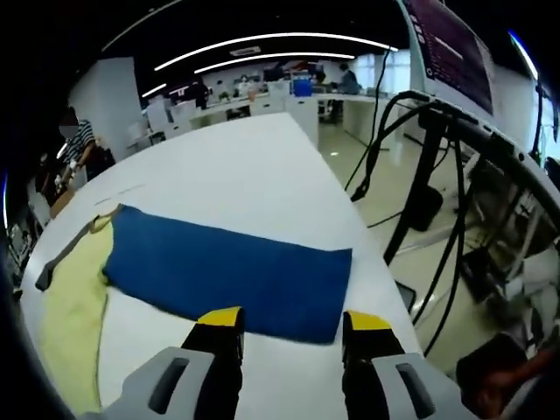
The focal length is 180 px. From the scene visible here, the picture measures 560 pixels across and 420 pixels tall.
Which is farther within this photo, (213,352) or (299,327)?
(299,327)

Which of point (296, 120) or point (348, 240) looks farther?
point (296, 120)

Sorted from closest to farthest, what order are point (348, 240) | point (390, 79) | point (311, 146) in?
point (348, 240)
point (311, 146)
point (390, 79)

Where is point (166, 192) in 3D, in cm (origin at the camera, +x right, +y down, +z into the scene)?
(-24.9, -6.4, 31.6)

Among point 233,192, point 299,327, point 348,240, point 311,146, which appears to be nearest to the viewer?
point 299,327

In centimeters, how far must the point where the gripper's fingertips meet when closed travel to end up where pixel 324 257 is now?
5.6

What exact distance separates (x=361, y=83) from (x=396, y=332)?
456.2cm

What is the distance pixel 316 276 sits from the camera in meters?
0.156

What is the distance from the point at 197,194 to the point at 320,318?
27.3 cm

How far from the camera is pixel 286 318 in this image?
4.97 inches

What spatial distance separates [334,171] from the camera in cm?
192.9

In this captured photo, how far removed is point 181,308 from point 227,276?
5.4 centimetres

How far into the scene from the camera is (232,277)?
159mm

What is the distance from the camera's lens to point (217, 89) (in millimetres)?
3666

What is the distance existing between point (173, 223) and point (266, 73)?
5097 mm

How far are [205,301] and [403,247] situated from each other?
1.246 m

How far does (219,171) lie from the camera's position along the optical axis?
0.349m

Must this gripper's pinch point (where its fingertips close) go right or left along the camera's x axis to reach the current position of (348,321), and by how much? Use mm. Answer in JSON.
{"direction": "right", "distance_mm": 21}

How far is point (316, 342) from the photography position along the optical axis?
110 mm

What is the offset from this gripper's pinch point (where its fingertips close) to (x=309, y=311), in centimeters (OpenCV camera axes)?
(0.4, 1.2, 0.2)

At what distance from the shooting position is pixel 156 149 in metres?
0.694

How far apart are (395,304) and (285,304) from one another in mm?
96

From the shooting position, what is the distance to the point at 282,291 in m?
0.146

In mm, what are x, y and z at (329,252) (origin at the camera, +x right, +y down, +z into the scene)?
(40, 29, 179)

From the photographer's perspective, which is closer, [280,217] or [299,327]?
[299,327]

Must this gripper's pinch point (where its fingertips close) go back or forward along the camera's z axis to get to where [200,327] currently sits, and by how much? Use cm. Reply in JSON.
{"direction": "back", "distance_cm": 5.2}

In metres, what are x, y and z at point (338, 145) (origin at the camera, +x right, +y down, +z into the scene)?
(0.713, -1.132, 2.471)
